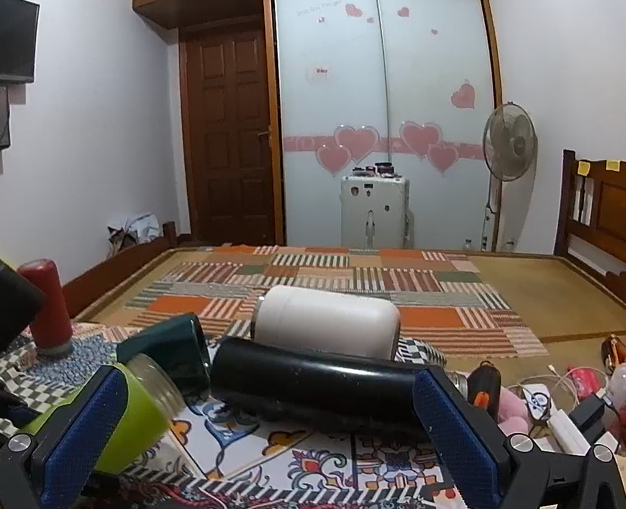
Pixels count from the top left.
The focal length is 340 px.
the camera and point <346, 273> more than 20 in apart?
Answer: yes
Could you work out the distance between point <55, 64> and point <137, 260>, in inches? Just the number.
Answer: 47.6
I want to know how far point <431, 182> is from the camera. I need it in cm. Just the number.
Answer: 209.1
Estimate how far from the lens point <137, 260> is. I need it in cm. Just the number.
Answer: 117.4
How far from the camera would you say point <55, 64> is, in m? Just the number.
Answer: 1.175
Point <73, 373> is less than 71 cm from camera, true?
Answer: yes
